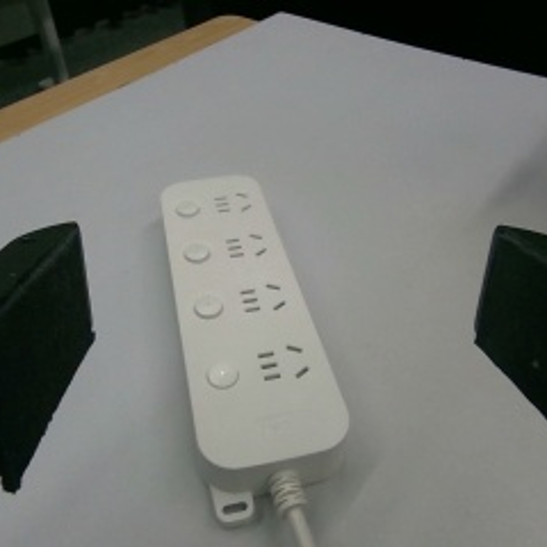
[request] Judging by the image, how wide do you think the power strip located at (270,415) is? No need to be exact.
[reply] 7 centimeters
